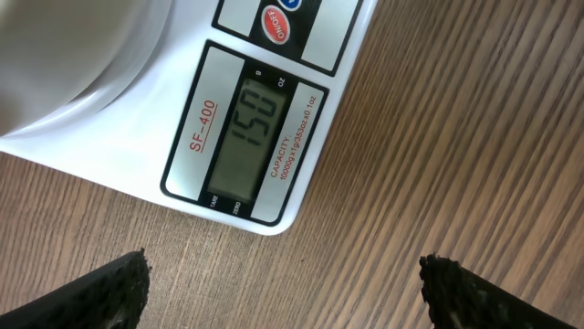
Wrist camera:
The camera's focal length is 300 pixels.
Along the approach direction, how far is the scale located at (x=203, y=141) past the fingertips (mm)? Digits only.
48
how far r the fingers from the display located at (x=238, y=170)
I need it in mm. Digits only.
53
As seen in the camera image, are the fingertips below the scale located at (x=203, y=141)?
yes
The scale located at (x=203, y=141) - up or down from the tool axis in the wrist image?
up
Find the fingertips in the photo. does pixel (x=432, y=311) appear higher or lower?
lower
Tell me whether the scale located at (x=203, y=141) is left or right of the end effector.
left
